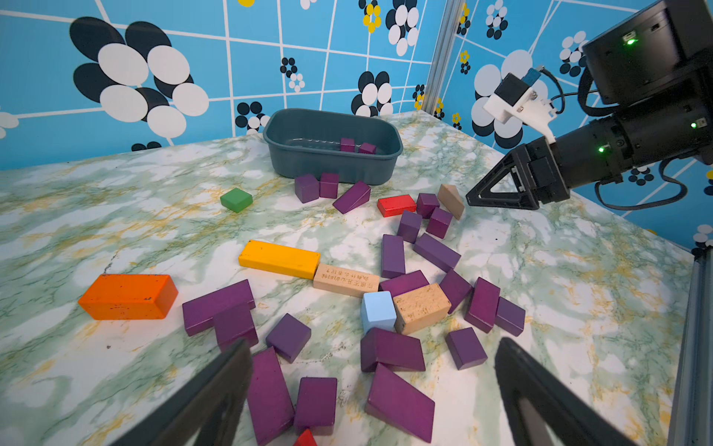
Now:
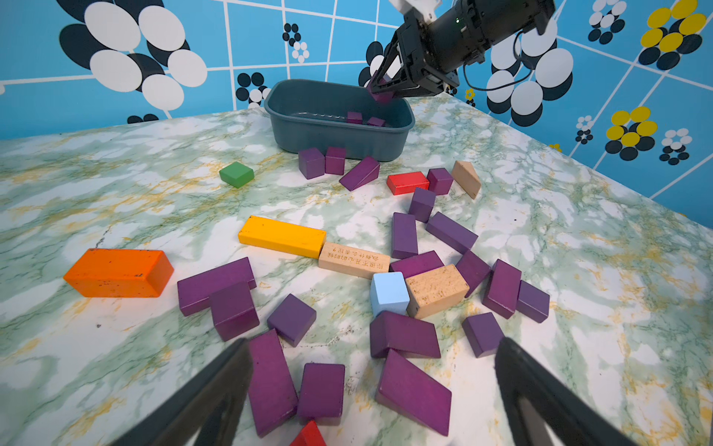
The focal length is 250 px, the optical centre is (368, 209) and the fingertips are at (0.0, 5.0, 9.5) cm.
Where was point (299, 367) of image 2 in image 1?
[295, 381]
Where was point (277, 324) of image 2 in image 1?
[275, 342]
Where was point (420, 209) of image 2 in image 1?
[408, 230]
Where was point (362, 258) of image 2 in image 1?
[354, 278]
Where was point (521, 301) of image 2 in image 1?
[499, 317]
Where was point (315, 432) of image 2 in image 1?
[310, 440]
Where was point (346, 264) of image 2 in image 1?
[338, 284]
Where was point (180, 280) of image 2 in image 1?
[184, 302]
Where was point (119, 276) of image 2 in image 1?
[129, 300]
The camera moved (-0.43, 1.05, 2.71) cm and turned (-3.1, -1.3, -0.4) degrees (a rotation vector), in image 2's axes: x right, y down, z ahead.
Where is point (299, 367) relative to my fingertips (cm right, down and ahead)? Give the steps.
Same point in image 1: (295, 381)
Lens distortion: small
Without the rotation = (295, 381) rotated by (3.1, 1.3, 0.4) degrees = (302, 360)
Parallax in y = 360 - 367 = -7 px, too small to triangulate
Depth ~ 20.5 cm
Right of the camera ~ -5.7 cm
Down from the camera ~ 12.2 cm
Offset = (right, down, depth) - fingertips = (-5.7, 12.2, 20.5) - (0.0, 5.0, 9.5) = (-5.7, 7.2, 11.0) cm
Between the fingers? no
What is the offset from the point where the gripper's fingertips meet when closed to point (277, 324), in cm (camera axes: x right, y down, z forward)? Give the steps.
Same point in image 1: (275, 342)
Lens distortion: small
Without the rotation = (275, 342) rotated by (3.1, 1.3, 0.4) degrees = (283, 324)
Parallax in x = 283 - 277 = 6 px, too small to triangulate
Depth ~ 21.2 cm
Right of the camera ~ -7.7 cm
Down from the camera ~ 9.2 cm
Offset = (right, down, depth) - fingertips = (-7.7, 9.2, 21.2) - (0.0, 5.0, 9.5) = (-7.7, 4.2, 11.7) cm
Between the fingers? no
